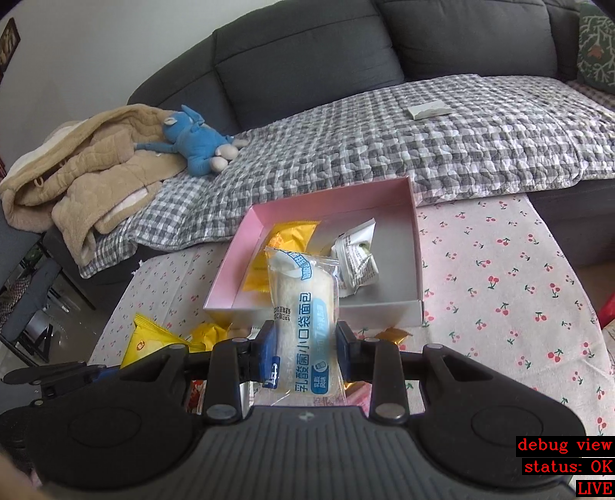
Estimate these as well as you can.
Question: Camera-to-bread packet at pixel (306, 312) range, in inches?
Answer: Roughly 5 in from the viewpoint.

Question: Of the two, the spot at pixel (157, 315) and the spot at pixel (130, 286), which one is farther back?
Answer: The farther one is the spot at pixel (130, 286).

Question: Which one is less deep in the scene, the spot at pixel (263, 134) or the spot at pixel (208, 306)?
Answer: The spot at pixel (208, 306), it seems.

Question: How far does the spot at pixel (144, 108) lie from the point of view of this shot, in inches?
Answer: Close to 33 in.

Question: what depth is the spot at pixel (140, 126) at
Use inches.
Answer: That's 34 in.

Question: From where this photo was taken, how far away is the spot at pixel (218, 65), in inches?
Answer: I'd say 31 in.

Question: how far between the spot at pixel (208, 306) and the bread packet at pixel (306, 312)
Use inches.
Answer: Roughly 9 in in a straight line.

